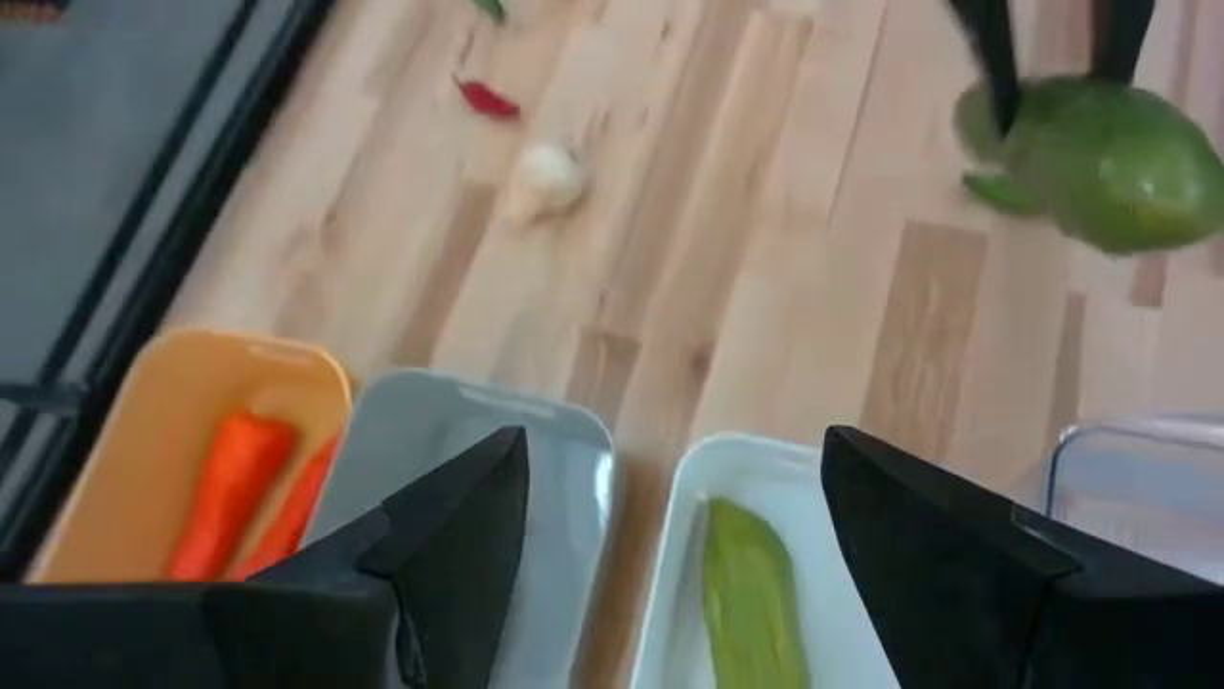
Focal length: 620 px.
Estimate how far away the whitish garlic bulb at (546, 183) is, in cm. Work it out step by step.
Real size ≈ 4.4 cm
Opposite edges: (546, 144), (546, 215)
Size in pixels = 215 - 144 = 71 px
Distance from the camera = focal length * real size / size in pixels = 620 * 4.4 / 71 = 38.4 cm
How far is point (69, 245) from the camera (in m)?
0.487
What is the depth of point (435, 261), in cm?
42.8
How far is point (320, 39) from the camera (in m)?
0.518
